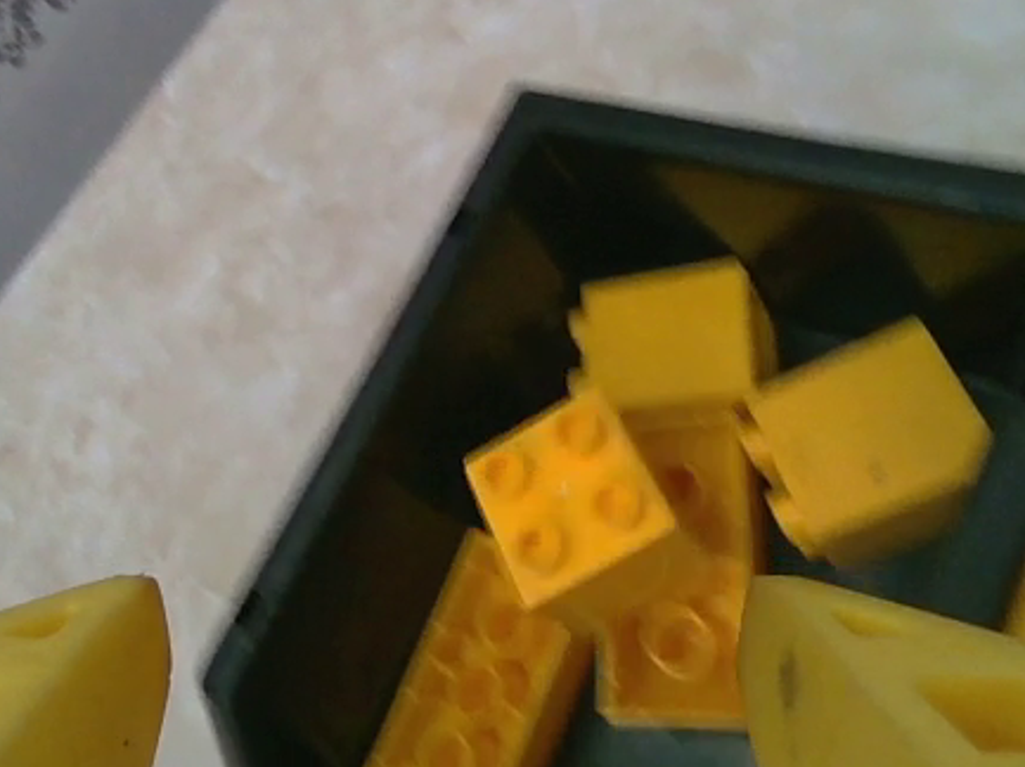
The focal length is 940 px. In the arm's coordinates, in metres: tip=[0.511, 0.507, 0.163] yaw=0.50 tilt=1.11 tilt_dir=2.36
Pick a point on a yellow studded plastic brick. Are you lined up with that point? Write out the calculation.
Yellow studded plastic brick: pixel (472, 735)
Where the gripper would land, going straight down: (778, 754)
Error right in the image ≈ -0.061 m
Error up in the image ≈ 0.006 m
Image right, in the arm's axes = (cos(yaw), sin(yaw)) = (cos(0.50), sin(0.50)) = (0.878, 0.479)
Image up, in the arm's axes = (-sin(yaw), cos(yaw)) = (-0.479, 0.878)
Move = error right × image right + error up × image up = -0.061 × (0.878, 0.479) + 0.006 × (-0.479, 0.878) = (-0.056, -0.024) m
New position = tip + move = (0.511, 0.507) + (-0.056, -0.024) = (0.455, 0.483) m
Distance to move = √((-0.056)² + (-0.024)²) = 0.061 m
Lined up (within 0.02 m)? 0.061 ≥ 0.02, so no
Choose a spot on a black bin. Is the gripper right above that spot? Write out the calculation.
Black bin: pixel (855, 240)
Where the gripper would land, going straight down: (778, 754)
Error right in the image ≈ 0.045 m
Error up in the image ≈ 0.080 m
Image right, in the arm's axes = (cos(yaw), sin(yaw)) = (cos(0.50), sin(0.50)) = (0.878, 0.479)
Image up, in the arm's axes = (-sin(yaw), cos(yaw)) = (-0.479, 0.878)
Move = error right × image right + error up × image up = 0.045 × (0.878, 0.479) + 0.080 × (-0.479, 0.878) = (0.001, 0.092) m
New position = tip + move = (0.511, 0.507) + (0.001, 0.092) = (0.512, 0.599) m
Distance to move = √(0.001² + 0.092²) = 0.092 m
Lined up (within 0.02 m)? 0.092 ≥ 0.02, so no
